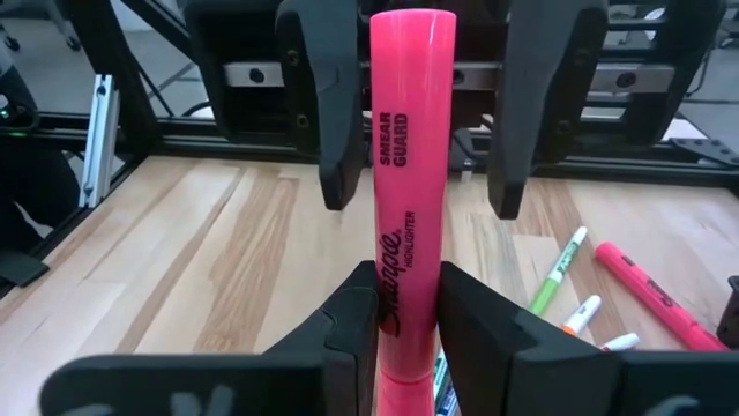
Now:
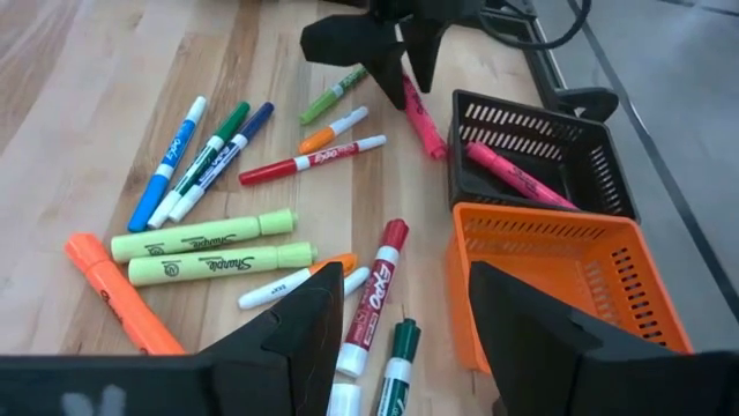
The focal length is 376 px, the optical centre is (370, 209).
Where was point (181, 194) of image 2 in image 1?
out of view
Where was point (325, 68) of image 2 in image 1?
[528, 250]
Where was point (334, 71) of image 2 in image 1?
[541, 252]
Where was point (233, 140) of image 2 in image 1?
hidden
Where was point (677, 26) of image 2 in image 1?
out of view
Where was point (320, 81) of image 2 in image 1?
[530, 267]
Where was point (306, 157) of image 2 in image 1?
hidden
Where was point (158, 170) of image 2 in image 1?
hidden
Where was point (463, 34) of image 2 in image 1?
[659, 191]
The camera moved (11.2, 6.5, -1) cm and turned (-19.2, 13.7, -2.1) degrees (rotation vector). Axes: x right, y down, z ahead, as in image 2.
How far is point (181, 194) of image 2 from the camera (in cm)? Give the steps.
Match in image 1: out of view, so can't triangulate
Estimated depth ~ 27.8 cm
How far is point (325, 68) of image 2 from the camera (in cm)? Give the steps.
Match in image 1: (528, 250)
Lens distortion: small
Corrected for the turn = (528, 250) rotated by (19.2, -13.7, 2.1) degrees = (432, 127)
Shift in x = 432 - 325 = 107 px
Pixels from centre = 432 - 370 = 62 px
Depth = (focal length * move right - pixels from centre * move ahead) / shift = (376 * 11.2 - 62 * (-1)) / 107 = (4211.2 - (-62)) / 107 = 4273.2 / 107 = 39.9 cm
